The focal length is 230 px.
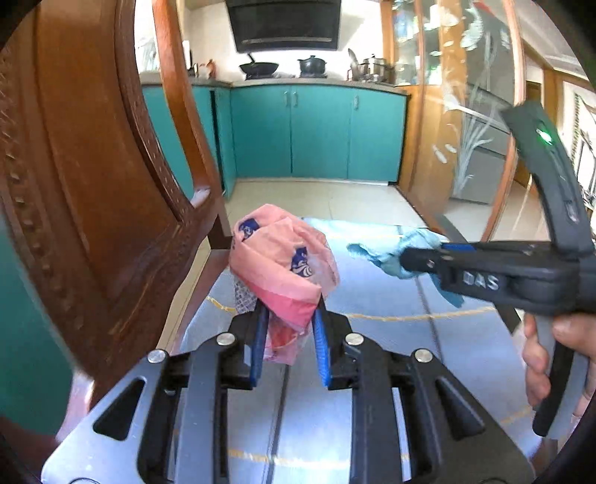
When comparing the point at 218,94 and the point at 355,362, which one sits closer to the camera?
the point at 355,362

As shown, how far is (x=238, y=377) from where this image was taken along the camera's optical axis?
61mm

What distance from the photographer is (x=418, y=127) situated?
1.260m

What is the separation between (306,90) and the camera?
135.1 centimetres

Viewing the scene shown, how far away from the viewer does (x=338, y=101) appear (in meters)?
1.386

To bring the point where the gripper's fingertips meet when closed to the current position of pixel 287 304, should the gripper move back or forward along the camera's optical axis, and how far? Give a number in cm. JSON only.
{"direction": "back", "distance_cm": 3.2}

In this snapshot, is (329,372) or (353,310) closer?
(329,372)

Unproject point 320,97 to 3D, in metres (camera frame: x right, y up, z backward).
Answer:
(0.225, 0.995, -1.374)

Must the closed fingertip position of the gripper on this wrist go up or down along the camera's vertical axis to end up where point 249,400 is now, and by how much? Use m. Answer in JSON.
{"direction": "down", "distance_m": 0.111}

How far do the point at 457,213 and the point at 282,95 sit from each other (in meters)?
1.337

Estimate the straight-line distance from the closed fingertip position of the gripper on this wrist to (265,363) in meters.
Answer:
0.114

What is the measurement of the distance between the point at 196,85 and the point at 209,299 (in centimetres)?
108.2

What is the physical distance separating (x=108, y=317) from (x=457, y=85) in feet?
4.739

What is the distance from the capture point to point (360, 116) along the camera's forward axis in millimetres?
1432

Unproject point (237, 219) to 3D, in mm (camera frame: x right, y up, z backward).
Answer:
(-302, 118, -1315)

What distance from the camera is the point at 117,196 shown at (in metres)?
0.141

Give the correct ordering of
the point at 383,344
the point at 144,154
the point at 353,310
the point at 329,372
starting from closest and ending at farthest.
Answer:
the point at 329,372 → the point at 144,154 → the point at 383,344 → the point at 353,310

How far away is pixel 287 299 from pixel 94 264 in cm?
12.9

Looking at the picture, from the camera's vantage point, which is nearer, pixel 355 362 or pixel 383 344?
pixel 355 362

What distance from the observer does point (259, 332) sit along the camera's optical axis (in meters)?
0.083

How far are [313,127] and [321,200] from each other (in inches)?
21.61

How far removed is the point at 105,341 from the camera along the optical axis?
0.339ft

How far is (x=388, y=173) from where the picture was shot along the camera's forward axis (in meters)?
1.677

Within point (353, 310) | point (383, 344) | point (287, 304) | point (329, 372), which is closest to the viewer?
point (329, 372)

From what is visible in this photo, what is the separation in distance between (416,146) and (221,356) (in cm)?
171.2

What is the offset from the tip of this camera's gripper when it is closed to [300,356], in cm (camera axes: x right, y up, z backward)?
(1.2, -8.2, -7.7)

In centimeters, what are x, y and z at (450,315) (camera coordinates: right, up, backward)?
(20.3, -9.6, -22.3)
